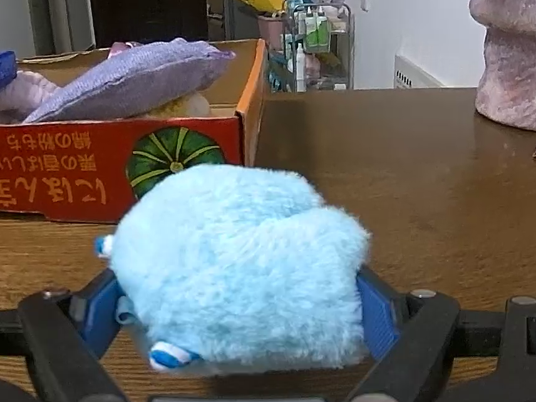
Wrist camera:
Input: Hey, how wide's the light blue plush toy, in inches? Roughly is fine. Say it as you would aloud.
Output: three inches
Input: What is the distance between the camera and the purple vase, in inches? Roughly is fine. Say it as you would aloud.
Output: thirteen inches
